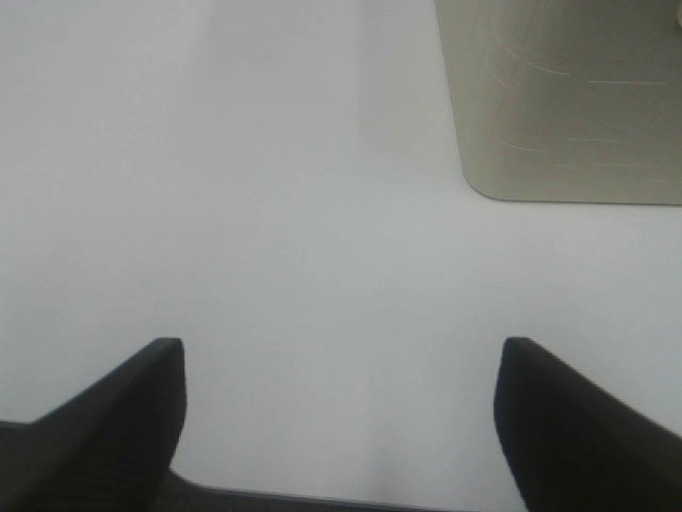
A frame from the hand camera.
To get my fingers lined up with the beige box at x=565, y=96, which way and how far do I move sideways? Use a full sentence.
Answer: The arm's lateral step to align the jaws with the beige box at x=565, y=96 is 144mm to the right.
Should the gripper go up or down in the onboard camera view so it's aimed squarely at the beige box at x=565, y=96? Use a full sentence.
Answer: In my own camera frame, to point at the beige box at x=565, y=96 I have to go up.
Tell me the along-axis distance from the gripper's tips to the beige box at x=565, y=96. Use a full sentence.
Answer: In the pointing direction, the distance still to close between the jaws and the beige box at x=565, y=96 is 239mm.
